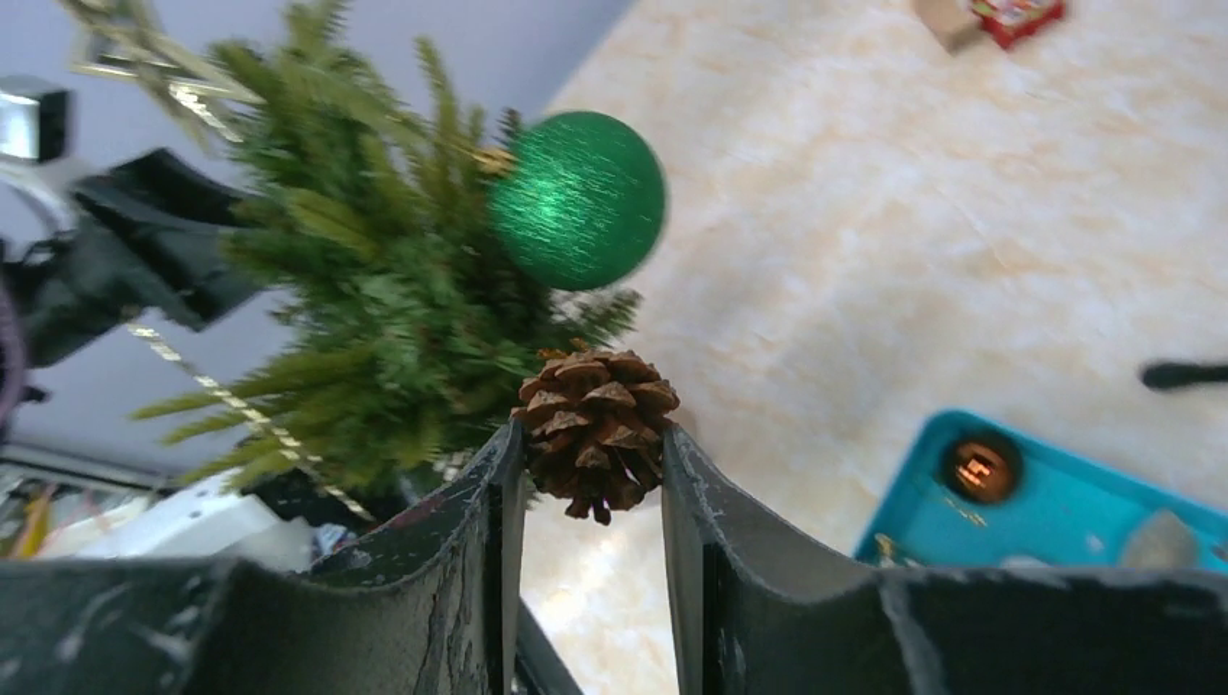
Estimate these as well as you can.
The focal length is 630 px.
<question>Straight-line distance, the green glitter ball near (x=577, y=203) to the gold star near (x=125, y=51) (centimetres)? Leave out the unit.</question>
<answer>17.4</answer>
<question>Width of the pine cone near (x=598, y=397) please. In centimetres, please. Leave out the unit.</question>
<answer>3.7</answer>
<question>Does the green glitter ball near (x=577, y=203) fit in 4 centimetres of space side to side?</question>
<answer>No.</answer>
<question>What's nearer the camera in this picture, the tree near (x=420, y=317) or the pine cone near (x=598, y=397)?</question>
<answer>pine cone</answer>
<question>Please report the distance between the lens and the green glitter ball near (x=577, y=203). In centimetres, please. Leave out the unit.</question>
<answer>24.5</answer>
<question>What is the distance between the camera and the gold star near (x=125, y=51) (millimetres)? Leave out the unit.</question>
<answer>227</answer>
